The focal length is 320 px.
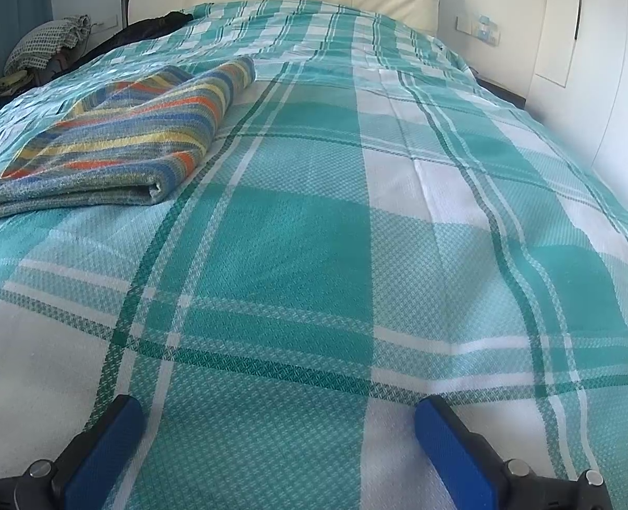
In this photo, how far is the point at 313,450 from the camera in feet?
0.25

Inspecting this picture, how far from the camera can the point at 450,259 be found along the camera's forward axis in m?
0.14

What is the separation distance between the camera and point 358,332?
108 mm

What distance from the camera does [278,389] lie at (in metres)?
0.09

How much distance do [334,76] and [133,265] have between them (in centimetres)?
38.8

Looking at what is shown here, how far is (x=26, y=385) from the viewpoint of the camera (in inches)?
2.76

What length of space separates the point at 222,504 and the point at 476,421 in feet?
0.28

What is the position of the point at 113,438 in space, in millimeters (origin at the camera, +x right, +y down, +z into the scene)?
(-54, 48, 63)

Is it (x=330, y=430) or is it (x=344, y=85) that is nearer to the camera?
(x=330, y=430)

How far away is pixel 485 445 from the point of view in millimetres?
66

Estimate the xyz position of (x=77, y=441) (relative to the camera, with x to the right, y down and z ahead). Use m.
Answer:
(-0.060, 0.046, 0.055)

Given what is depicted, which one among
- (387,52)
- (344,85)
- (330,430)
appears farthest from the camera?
(387,52)

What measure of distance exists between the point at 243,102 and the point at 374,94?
0.524 ft

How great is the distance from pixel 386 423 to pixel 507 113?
499mm

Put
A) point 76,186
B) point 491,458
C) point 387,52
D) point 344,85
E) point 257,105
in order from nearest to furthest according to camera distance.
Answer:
point 491,458
point 76,186
point 257,105
point 344,85
point 387,52

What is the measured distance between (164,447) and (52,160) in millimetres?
243

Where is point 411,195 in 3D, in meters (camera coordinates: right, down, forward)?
(0.058, -0.037, 0.182)

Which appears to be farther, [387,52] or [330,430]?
[387,52]

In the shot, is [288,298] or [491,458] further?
[288,298]

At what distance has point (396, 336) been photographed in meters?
0.11

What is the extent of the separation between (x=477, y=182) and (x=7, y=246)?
31.3 centimetres

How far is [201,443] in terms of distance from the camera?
0.08 meters

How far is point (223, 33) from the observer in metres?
1.09
